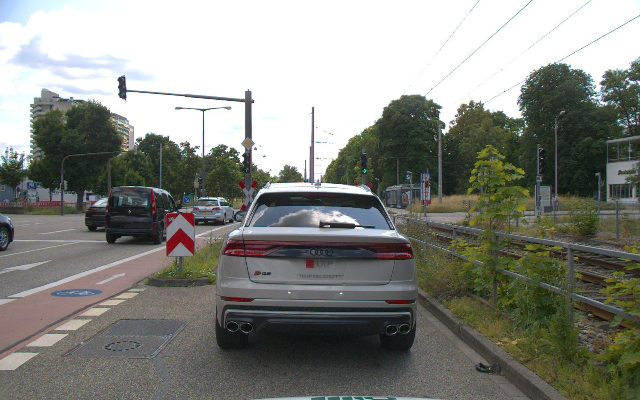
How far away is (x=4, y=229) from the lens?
14.7 metres

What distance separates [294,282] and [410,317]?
105 centimetres

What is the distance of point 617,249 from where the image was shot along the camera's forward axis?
4.37 meters

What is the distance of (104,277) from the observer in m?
10.1

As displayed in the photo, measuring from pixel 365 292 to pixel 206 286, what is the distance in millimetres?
5372

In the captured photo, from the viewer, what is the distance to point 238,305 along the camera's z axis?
4642 millimetres

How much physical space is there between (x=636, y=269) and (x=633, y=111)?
77828mm

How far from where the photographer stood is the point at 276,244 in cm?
475

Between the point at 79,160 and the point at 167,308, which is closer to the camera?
the point at 167,308

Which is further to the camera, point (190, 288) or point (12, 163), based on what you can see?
point (12, 163)

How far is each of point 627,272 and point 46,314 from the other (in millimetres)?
6520

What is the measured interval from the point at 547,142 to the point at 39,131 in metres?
61.4

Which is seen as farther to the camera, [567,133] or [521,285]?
[567,133]

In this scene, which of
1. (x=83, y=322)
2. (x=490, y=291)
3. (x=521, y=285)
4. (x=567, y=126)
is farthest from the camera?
(x=567, y=126)

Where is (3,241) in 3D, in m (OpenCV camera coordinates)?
(-8.75, 1.17, 14.64)

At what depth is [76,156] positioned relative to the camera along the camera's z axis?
189 feet

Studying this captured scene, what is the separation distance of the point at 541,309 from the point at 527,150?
73.2m

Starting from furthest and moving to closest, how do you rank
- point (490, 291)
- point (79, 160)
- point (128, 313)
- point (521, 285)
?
1. point (79, 160)
2. point (490, 291)
3. point (128, 313)
4. point (521, 285)

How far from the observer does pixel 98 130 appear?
2334 inches

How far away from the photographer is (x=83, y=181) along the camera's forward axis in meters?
58.4

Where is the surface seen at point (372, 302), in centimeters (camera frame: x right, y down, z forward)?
(41, 87, 464)

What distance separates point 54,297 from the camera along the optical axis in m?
8.08

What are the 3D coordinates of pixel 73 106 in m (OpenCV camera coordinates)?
(-28.96, -9.90, 61.84)
